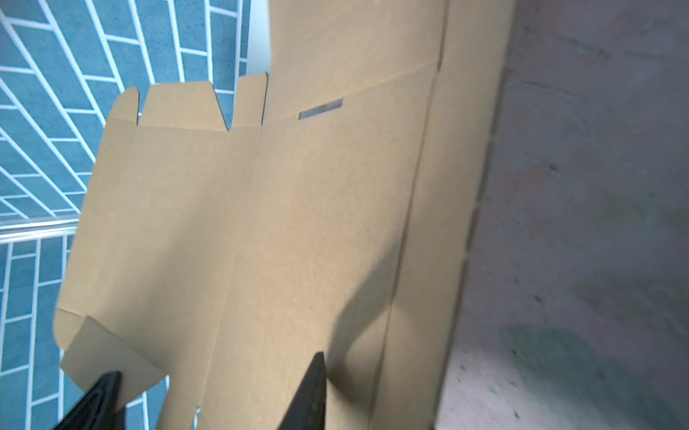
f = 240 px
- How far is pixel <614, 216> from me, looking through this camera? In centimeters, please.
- 6.6 cm
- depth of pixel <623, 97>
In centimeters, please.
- 6.3 cm
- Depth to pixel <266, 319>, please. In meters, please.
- 0.142 m
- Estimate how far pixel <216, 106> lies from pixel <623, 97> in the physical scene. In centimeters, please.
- 25.3 cm
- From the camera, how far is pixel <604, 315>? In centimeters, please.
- 7.1 cm
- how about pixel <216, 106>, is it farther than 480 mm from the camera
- nope
